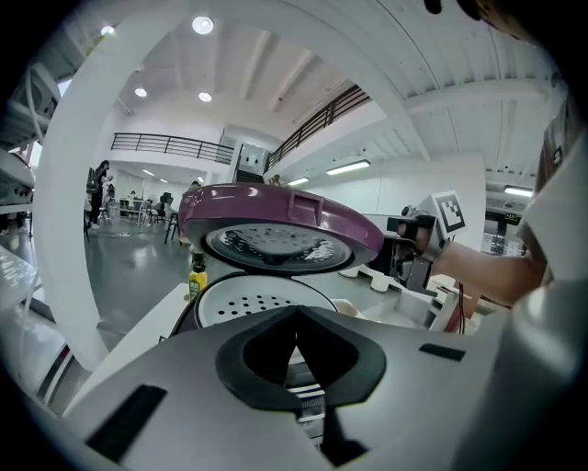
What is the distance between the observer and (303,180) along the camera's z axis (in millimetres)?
4257

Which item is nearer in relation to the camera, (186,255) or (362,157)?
(186,255)

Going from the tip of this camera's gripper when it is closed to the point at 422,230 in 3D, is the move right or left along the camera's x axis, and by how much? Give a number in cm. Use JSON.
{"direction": "right", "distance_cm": 17.4}

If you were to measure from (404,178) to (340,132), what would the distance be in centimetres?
149.1

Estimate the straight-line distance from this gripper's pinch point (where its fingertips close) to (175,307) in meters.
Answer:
0.500

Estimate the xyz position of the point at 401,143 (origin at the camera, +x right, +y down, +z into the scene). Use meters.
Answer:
(1.929, -1.678, 1.809)

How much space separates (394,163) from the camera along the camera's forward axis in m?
2.265

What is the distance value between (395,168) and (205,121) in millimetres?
7397

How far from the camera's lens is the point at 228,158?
5577 millimetres

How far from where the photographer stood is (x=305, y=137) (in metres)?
3.207

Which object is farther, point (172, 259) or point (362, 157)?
point (362, 157)

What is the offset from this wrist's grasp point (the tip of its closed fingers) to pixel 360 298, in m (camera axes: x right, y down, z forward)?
(0.945, 0.804, 1.659)

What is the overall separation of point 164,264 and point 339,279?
2764 millimetres

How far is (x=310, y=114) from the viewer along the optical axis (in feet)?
16.101

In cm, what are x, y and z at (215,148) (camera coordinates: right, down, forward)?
(-354.9, -408.7, 518.9)

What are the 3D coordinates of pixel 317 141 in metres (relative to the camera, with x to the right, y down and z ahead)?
(0.499, -2.019, 2.522)

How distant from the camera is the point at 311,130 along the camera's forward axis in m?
3.050

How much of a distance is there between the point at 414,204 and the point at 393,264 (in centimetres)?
272.0

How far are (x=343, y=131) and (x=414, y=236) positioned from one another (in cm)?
256.1

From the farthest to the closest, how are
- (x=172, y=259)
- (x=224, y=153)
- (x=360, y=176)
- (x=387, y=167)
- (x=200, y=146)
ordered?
(x=224, y=153) → (x=200, y=146) → (x=360, y=176) → (x=387, y=167) → (x=172, y=259)

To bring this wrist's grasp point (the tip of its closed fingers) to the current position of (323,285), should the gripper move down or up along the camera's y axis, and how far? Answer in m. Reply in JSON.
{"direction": "down", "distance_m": 0.676}

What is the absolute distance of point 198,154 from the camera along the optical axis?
15.142ft

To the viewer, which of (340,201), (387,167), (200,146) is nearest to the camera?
(387,167)

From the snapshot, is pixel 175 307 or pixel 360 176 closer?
pixel 175 307

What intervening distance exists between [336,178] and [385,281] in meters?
3.027

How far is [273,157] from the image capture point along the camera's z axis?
5.424m

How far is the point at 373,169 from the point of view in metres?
2.708
